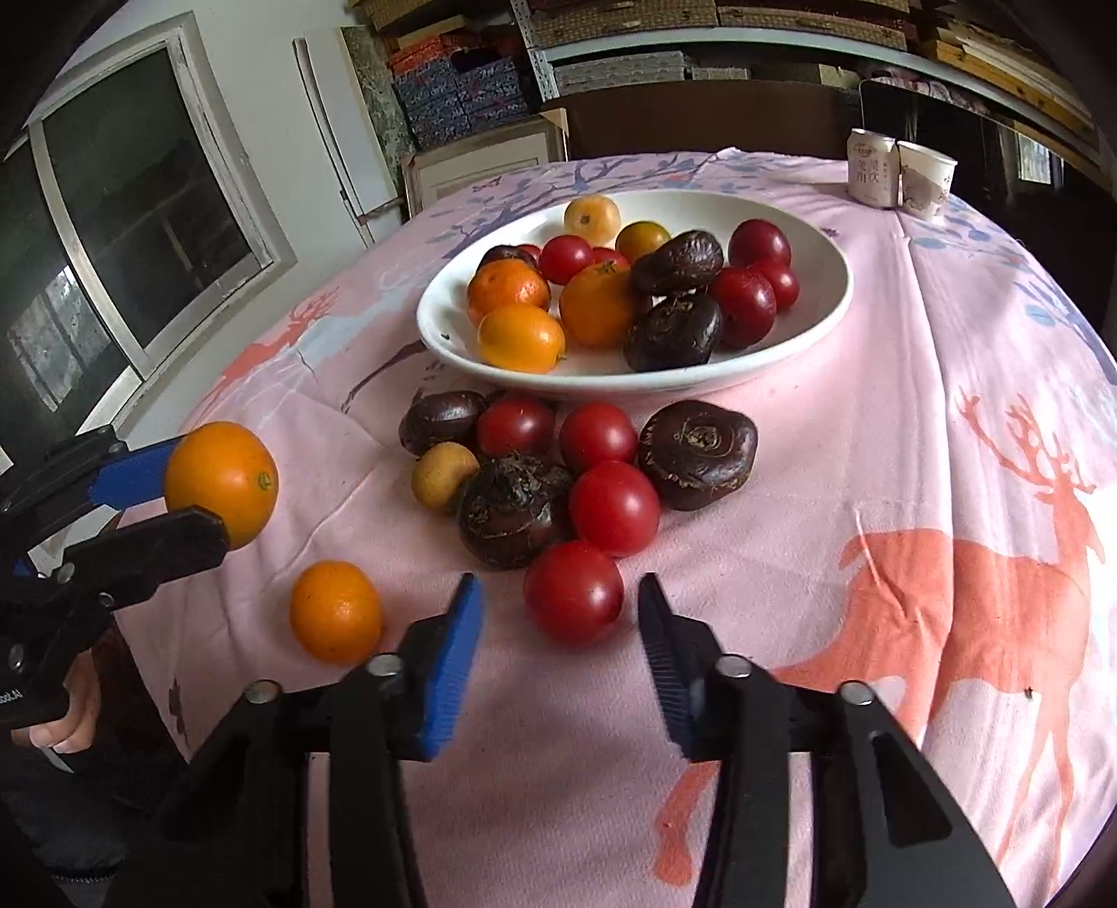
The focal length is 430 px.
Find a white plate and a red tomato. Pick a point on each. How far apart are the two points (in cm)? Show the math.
White plate: pixel (560, 383), depth ≈ 15.5 cm
Red tomato: pixel (572, 587), depth ≈ 11.5 cm
Difference in the image plane ≈ 6.5 cm
Depth difference = 15.5 − 11.5 = 4.0 cm
Distance = √(difference in the image plane² + depth difference²) = √(6.5² + 4.0²) = 7.6 cm
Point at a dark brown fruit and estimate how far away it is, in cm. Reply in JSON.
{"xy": [696, 455], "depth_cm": 13.9}
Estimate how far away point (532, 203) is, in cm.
45.9
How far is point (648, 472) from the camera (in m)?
0.143
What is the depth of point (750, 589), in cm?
12.3
